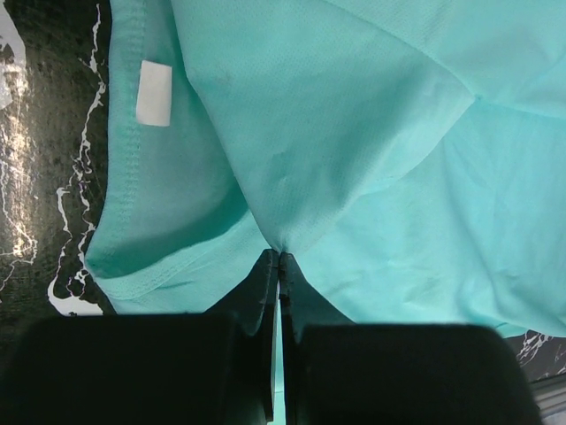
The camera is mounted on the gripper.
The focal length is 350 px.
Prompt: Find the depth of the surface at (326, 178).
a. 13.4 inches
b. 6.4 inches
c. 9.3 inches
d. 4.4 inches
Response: b. 6.4 inches

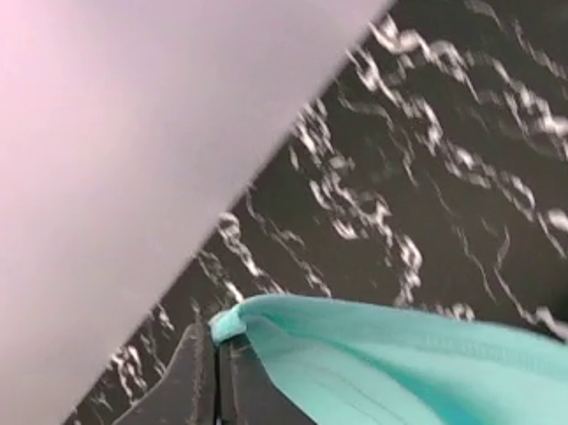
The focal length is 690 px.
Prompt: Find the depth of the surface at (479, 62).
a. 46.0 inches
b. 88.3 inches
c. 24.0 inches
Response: c. 24.0 inches

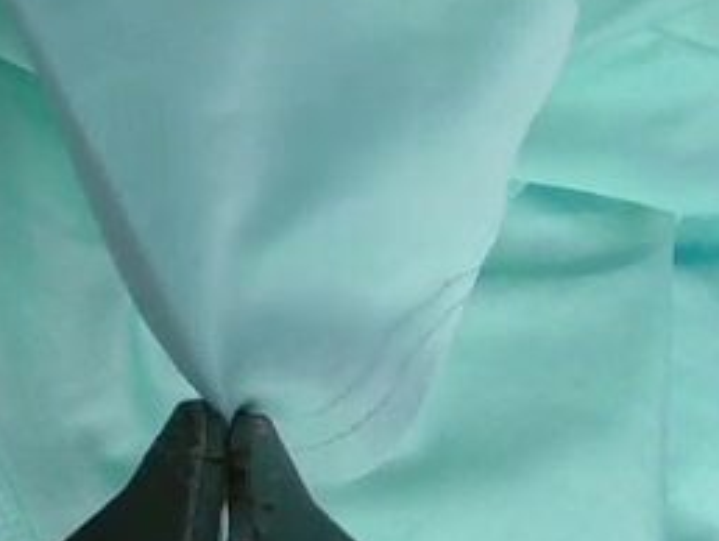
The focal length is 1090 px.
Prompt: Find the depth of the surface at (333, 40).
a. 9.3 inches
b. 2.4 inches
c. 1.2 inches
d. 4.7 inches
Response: a. 9.3 inches

